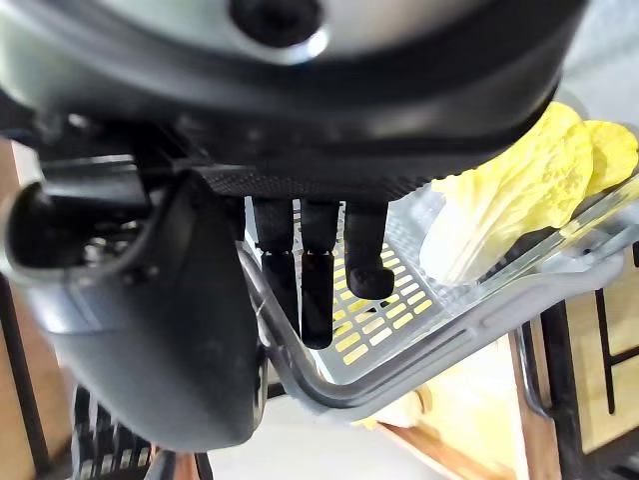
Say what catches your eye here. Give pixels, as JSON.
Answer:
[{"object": "cabbage", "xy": [509, 201]}]

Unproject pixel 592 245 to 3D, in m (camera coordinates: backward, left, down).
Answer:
(-0.127, -0.113, 0.001)

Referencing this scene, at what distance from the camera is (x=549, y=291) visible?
0.112 m

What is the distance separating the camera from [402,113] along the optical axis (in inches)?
1.85

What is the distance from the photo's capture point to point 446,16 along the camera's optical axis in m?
0.038

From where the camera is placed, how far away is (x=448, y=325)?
111mm

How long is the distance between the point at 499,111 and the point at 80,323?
73 millimetres

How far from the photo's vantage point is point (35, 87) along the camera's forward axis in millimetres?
40

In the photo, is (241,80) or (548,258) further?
(548,258)

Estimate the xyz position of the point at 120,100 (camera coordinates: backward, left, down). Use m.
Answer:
(-0.041, 0.028, -0.020)

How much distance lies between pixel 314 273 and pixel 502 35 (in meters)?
0.116

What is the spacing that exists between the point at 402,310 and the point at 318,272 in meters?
0.186

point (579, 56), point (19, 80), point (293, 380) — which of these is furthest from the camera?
point (579, 56)

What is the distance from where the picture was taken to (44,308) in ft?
0.137

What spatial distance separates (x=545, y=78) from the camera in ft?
0.161

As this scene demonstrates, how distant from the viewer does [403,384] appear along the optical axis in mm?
108

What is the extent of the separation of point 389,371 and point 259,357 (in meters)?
0.048

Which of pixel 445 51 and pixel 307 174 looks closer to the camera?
pixel 445 51
